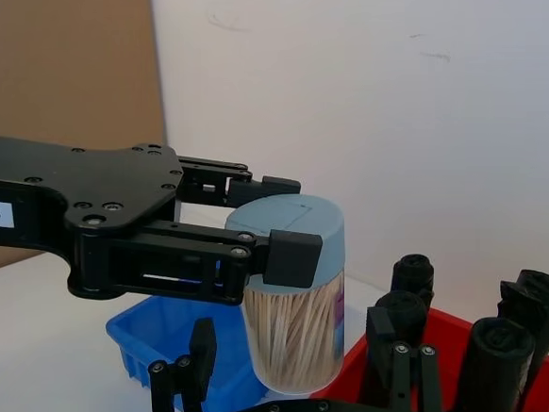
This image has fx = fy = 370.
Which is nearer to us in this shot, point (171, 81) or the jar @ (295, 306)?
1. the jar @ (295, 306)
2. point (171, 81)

1

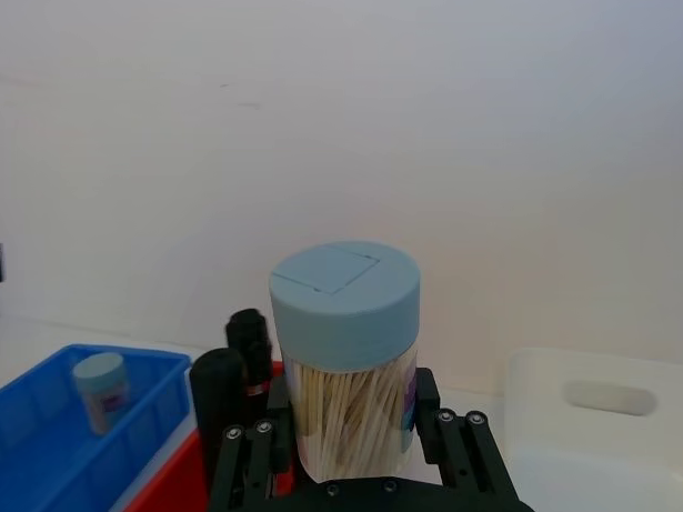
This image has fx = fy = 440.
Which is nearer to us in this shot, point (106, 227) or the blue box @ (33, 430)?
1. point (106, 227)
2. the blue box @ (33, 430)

2

